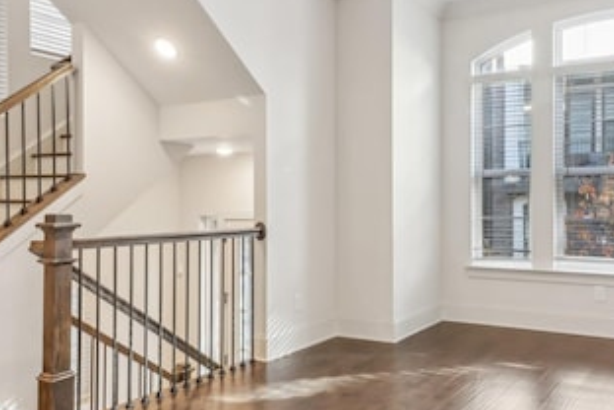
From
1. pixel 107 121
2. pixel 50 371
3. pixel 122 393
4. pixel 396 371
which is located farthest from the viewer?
pixel 122 393

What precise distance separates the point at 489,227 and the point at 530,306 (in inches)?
33.6

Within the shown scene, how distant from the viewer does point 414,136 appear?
5388mm

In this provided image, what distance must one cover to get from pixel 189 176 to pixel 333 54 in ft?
8.02

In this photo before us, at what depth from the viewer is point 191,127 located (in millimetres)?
5109

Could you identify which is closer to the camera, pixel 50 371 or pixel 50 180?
pixel 50 371

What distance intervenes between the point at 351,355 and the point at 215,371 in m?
1.01

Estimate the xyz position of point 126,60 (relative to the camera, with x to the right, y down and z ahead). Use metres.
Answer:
(-1.35, -1.11, 4.95)

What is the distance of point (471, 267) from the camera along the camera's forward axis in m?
5.65

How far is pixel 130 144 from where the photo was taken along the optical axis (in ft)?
16.6

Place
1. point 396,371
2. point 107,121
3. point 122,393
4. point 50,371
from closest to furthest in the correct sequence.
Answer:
point 50,371 < point 396,371 < point 107,121 < point 122,393

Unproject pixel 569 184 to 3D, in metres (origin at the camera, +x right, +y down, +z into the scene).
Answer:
(2.41, -0.19, 5.25)

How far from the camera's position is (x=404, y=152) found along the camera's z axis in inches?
205

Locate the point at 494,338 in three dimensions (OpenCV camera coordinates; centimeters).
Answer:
(164, 115, 502)

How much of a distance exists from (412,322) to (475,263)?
907mm

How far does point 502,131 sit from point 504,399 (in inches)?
115

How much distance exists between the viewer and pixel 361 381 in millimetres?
3975

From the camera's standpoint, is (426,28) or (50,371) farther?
(426,28)

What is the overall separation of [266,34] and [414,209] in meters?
1.96

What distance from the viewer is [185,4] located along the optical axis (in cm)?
424

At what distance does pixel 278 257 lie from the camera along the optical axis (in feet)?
15.7

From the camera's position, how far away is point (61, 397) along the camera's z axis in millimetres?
3143

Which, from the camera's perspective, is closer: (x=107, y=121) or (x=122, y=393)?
(x=107, y=121)
